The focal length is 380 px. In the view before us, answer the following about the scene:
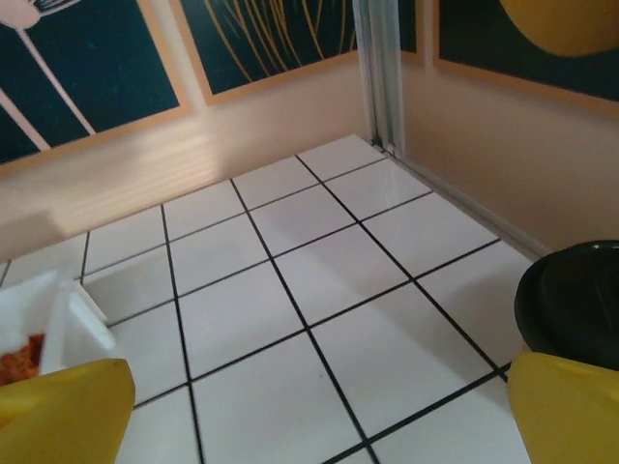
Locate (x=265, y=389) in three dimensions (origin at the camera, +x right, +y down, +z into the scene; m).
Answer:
(-0.032, 0.111, 0.276)

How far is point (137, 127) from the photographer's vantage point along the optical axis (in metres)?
0.47

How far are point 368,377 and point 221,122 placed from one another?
0.38 m

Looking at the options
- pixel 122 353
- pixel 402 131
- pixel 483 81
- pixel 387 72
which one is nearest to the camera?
pixel 122 353

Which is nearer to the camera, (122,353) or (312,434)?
(312,434)

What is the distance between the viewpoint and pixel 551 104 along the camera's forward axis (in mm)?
328

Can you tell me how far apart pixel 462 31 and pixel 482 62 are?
0.135ft

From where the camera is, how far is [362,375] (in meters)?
0.27

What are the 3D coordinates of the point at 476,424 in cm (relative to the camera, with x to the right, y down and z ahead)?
(10.1, 11.4, 22.9)

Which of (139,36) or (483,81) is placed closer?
(483,81)

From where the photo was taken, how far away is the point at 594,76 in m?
0.29

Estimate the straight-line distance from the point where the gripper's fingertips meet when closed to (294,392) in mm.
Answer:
193

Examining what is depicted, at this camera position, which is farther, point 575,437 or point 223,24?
point 223,24

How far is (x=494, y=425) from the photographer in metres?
0.23

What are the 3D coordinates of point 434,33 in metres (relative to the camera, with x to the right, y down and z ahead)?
(0.144, -0.232, 0.433)

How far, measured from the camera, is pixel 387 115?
1.840 feet

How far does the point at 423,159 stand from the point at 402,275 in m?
0.27

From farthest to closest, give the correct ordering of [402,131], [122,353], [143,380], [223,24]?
1. [402,131]
2. [223,24]
3. [122,353]
4. [143,380]

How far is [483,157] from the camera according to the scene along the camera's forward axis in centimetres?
43.0

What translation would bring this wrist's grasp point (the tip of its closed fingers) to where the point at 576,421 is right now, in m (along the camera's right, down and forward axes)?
(0.047, 0.000, -0.023)

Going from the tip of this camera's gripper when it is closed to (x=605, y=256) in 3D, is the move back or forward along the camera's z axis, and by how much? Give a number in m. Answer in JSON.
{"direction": "forward", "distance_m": 0.091}

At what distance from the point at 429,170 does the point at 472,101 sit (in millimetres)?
138

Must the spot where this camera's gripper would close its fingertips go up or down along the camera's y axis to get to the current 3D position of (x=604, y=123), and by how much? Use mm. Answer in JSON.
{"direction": "up", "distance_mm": 121}

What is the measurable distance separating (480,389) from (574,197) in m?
0.20

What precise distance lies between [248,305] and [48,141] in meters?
0.32

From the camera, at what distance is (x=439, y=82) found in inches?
17.94

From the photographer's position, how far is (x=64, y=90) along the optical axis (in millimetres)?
424
